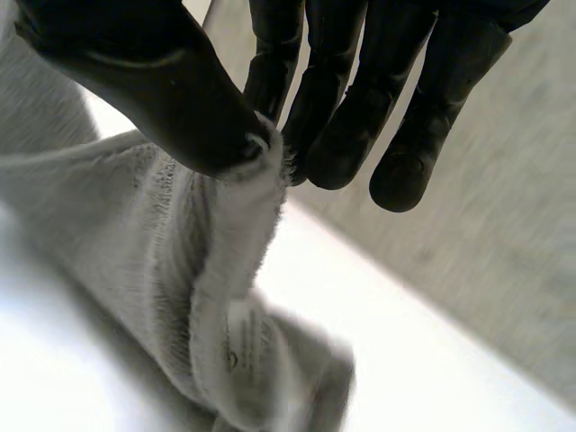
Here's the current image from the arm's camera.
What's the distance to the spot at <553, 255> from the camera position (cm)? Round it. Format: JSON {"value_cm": 56}
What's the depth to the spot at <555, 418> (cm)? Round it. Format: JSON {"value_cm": 52}
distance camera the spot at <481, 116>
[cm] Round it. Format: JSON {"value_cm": 61}
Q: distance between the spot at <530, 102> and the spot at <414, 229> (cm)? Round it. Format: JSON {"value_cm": 28}
